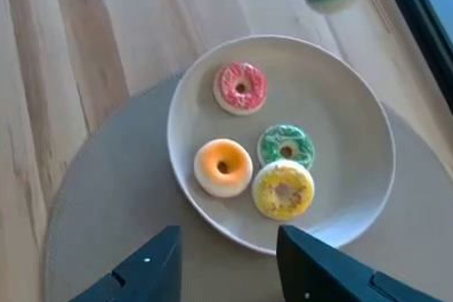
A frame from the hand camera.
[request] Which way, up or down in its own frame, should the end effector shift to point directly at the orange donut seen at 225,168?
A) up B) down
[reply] B
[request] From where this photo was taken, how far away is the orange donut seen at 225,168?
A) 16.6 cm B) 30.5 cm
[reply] B
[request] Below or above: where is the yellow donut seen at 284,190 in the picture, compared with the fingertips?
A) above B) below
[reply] A
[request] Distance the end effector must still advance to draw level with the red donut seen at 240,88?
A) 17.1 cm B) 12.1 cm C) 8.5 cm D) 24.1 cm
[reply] D
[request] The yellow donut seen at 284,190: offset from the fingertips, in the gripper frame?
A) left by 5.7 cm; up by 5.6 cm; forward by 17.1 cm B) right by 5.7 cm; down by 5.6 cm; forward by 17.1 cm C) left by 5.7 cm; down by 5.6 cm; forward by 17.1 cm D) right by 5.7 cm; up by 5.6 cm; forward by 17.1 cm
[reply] B
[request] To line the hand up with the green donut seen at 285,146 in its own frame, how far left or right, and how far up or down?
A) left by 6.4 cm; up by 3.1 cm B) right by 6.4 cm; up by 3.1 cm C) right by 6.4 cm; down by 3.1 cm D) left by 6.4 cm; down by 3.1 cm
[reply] C
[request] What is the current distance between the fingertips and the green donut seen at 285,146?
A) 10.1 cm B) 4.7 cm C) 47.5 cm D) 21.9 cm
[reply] D
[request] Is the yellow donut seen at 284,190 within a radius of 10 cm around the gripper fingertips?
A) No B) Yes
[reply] A
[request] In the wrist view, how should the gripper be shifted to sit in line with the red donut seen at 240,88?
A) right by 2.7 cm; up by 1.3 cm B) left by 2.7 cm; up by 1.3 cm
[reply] A
